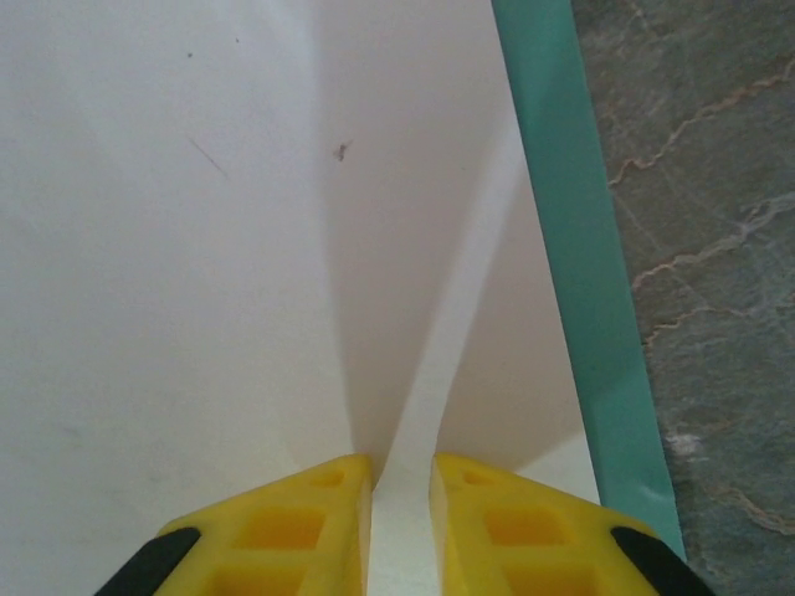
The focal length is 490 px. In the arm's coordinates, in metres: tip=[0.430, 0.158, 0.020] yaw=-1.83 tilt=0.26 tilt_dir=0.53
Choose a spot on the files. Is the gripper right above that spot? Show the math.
Files: at (175, 248)
Going straight down, the gripper lands at: (405, 473)
Error right in the image ≈ -0.041 m
Error up in the image ≈ 0.043 m
Image right, in the arm's axes = (cos(yaw), sin(yaw)) = (cos(-1.83), sin(-1.83)) = (-0.256, -0.967)
Image up, in the arm's axes = (-sin(yaw), cos(yaw)) = (0.967, -0.256)
Move = error right × image right + error up × image up = -0.041 × (-0.256, -0.967) + 0.043 × (0.967, -0.256) = (0.052, 0.029) m
Goal = tip + move = (0.430, 0.158) + (0.052, 0.029) = (0.482, 0.187) m
Length of the move = √(0.052² + 0.029²) = 0.060 m
Lined up (within 0.02 m)? 0.060 ≥ 0.02, so no
